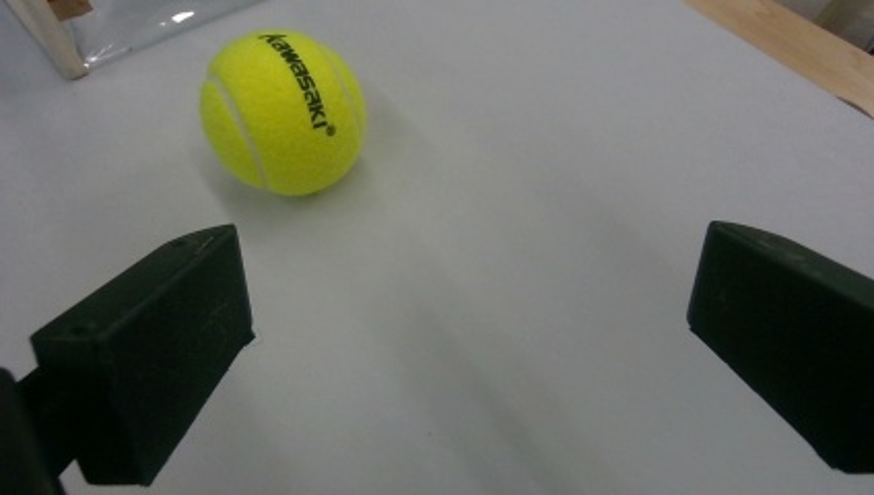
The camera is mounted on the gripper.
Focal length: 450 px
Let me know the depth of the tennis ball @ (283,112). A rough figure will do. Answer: The depth is 0.16 m.
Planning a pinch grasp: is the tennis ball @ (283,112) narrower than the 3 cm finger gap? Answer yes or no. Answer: no
